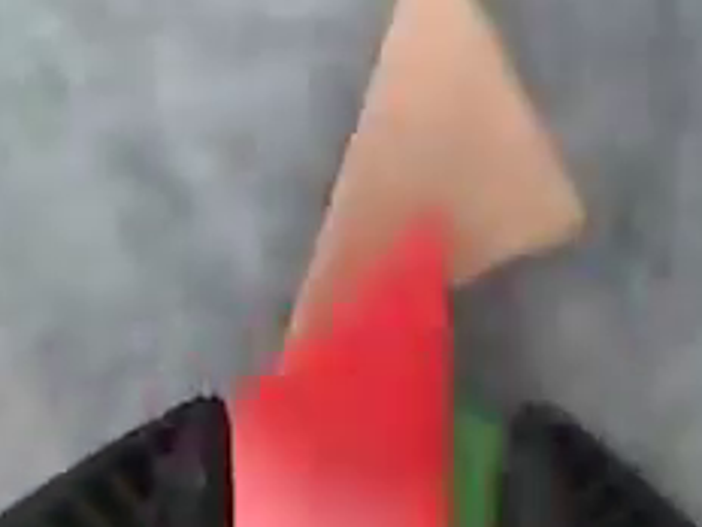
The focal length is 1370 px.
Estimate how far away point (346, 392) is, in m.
0.145
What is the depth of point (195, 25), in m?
0.145
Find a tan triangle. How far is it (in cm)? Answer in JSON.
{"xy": [449, 140], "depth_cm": 14.1}
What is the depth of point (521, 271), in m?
0.151
